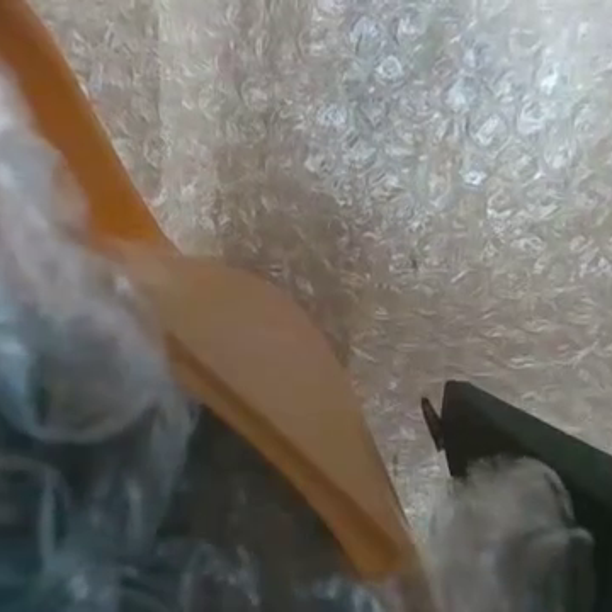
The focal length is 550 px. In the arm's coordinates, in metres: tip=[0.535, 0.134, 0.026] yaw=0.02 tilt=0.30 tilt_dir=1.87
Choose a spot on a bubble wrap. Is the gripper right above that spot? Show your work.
Bubble wrap: pixel (517, 177)
Where the gripper would land: (344, 376)
Gap right in the picture ≈ 0.041 m
Gap up in the picture ≈ 0.048 m
Picture right, in the arm's axes = (cos(yaw), sin(yaw)) = (cos(0.02), sin(0.02)) = (1.000, 0.020)
Picture up, in the arm's axes = (-sin(yaw), cos(yaw)) = (-0.020, 1.000)
Move = gap right · picture right + gap up · picture up = 0.041 · (1.000, 0.020) + 0.048 · (-0.020, 1.000) = (0.040, 0.049) m
Target = tip + move = (0.535, 0.134) + (0.040, 0.049) = (0.575, 0.183) m
Distance to move = √(0.040² + 0.049²) = 0.063 m
Lined up (within 0.02 m)? 0.063 ≥ 0.02, so no
